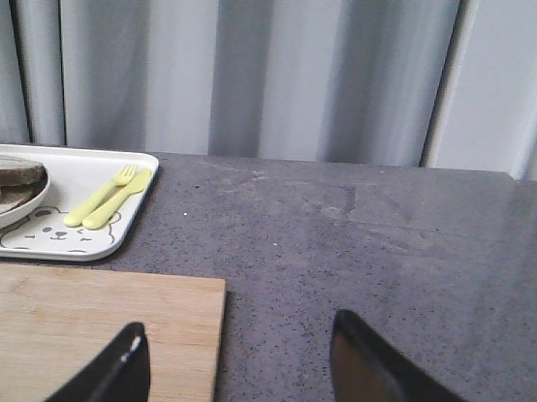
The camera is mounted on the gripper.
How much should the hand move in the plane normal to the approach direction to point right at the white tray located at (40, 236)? 8.2 in left; 4.7 in down
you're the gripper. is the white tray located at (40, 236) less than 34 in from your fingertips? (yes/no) Yes
